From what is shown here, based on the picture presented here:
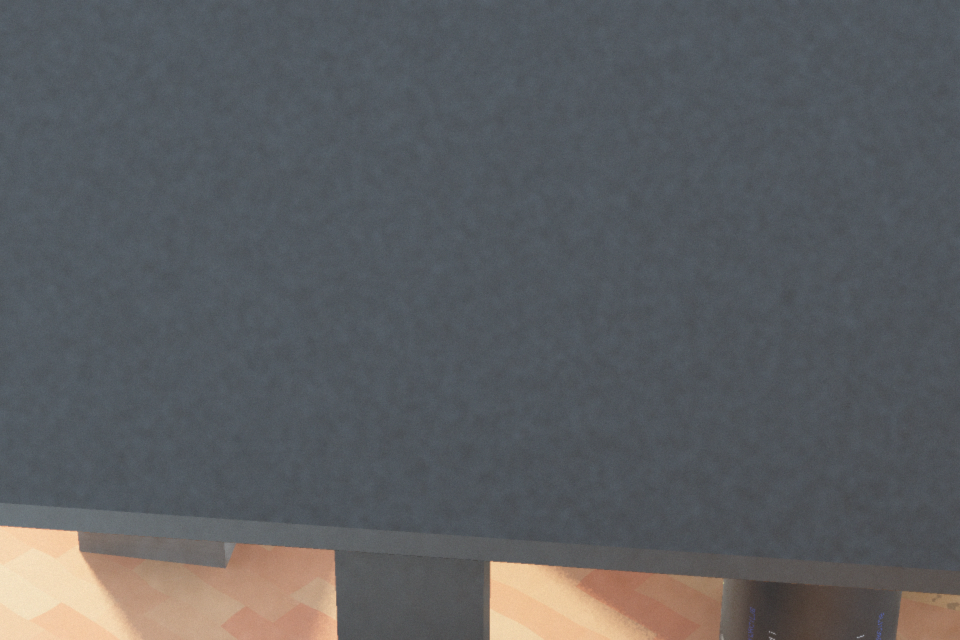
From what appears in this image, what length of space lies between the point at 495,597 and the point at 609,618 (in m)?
0.05

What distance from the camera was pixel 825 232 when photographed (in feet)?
2.64

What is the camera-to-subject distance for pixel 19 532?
3.709 feet

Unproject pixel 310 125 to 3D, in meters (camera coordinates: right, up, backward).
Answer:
(-0.055, 0.063, -0.804)

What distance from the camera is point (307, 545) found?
90.0 centimetres

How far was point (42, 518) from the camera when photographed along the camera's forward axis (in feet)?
2.98

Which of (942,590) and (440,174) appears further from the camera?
(942,590)

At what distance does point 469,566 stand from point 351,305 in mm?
124

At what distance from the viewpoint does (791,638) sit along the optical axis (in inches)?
39.73

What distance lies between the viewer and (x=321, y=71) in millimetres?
793

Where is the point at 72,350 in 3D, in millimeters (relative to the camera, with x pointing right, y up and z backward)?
(-141, -11, -863)

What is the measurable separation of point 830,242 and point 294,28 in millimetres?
186

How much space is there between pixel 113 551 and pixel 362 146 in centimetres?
37.0

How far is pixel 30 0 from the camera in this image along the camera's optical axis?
0.79 metres

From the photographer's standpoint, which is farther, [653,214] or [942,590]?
[942,590]

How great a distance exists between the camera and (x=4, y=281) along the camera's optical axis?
85.1 cm

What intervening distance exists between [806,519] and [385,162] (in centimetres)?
19.8

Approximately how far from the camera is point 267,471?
2.898 feet

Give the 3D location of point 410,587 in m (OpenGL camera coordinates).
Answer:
(-0.026, -0.098, -0.918)

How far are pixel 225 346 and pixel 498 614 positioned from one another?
0.28 metres
